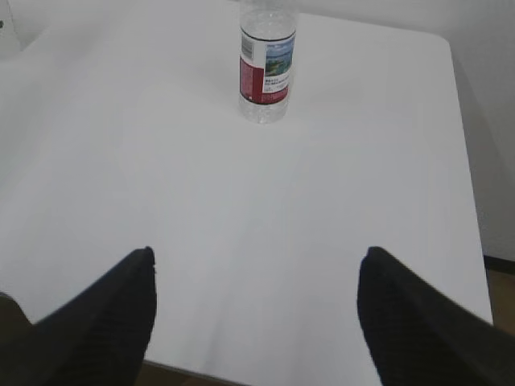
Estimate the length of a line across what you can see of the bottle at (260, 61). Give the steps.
Real span ≈ 5.9 cm
Edge pixels: (240, 61), (291, 62)
Apparent span = √((291 - 240)² + (62 - 61)²) = 51 px
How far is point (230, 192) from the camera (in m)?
0.440
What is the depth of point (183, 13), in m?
0.653
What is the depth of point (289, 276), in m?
0.382
